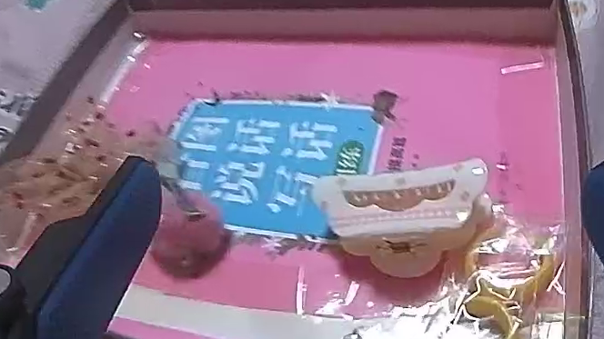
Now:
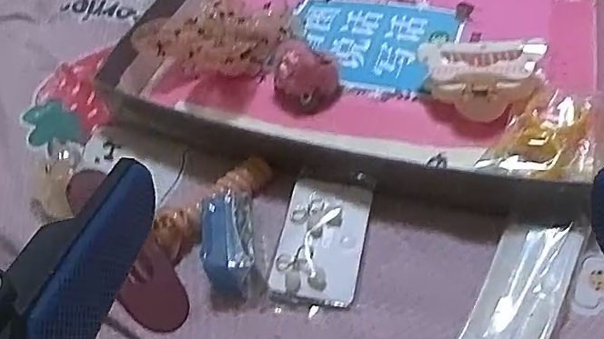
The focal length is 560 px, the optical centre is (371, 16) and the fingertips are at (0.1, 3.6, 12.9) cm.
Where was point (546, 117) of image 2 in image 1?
[494, 270]
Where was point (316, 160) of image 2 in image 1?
out of view
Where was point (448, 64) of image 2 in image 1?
[356, 209]
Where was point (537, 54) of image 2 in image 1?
[476, 180]
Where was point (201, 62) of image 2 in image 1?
[66, 210]
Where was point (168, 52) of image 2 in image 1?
[28, 204]
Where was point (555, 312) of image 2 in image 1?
out of view
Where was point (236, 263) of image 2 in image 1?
out of view
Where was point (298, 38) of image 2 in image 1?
[172, 175]
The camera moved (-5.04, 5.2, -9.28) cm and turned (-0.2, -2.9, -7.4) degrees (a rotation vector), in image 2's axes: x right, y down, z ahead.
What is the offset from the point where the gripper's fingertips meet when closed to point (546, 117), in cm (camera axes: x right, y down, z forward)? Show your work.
In image 1: (494, 270)
Lens distortion: too large to triangulate
Depth by eye ≈ 29.4 cm
Right of the camera ≈ 9.6 cm
Down from the camera ≈ 5.6 cm
From the fingertips = (right, down, depth) − fingertips = (9.6, 5.6, 29.4) − (0.1, 3.6, 12.9) = (9.5, 2.0, 16.5) cm
Between the fingers? no
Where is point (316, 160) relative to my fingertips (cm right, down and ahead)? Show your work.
In image 1: out of view, so can't triangulate
Depth by eye ≈ 27.5 cm
Right of the camera ≈ -2.8 cm
Down from the camera ≈ 7.3 cm
From the fingertips = (right, down, depth) − fingertips = (-2.8, 7.3, 27.5) − (0.1, 3.6, 12.9) = (-2.9, 3.7, 14.6) cm
Between the fingers? no
